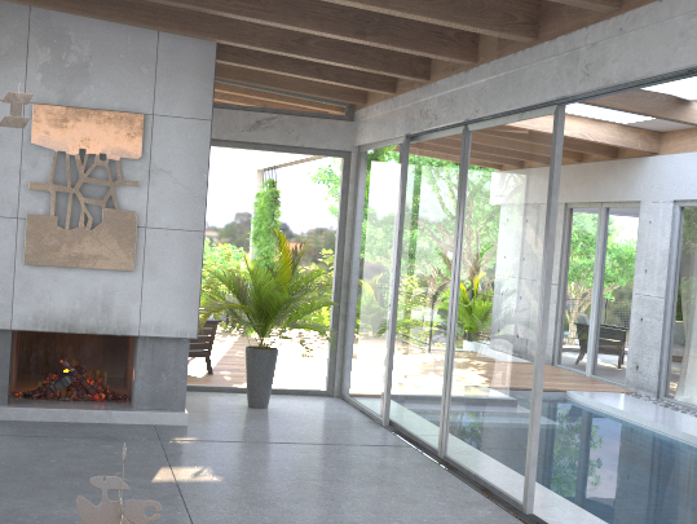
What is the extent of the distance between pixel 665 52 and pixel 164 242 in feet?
17.2

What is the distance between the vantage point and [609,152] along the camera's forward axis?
1590cm

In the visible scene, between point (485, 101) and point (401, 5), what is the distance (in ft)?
4.72

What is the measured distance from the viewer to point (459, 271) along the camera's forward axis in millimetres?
9245

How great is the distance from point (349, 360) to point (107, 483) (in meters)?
7.65

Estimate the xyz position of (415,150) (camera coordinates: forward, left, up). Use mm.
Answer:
(10682, -626, 1033)

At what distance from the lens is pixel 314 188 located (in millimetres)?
12446

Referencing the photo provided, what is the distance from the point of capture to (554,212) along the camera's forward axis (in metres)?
7.55

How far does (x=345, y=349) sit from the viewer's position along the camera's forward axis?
12455mm

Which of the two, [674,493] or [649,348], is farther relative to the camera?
[649,348]

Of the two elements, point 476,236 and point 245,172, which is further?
point 245,172

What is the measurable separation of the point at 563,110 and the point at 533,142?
45cm

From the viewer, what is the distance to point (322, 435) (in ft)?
33.0

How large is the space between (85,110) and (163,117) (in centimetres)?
65

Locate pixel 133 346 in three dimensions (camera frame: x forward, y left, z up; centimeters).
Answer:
(1059, 198, -78)

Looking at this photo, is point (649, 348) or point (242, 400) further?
point (649, 348)

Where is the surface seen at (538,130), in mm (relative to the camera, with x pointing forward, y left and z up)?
(7858, -1301, 902)

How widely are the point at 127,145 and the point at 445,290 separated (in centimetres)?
297

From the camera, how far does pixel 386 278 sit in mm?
11071

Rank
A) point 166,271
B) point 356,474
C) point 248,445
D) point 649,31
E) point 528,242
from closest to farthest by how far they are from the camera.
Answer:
point 649,31 < point 528,242 < point 356,474 < point 248,445 < point 166,271

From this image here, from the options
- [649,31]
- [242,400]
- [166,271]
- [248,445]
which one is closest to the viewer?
[649,31]

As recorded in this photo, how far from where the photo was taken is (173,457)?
8.67 meters

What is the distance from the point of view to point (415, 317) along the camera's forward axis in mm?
10329
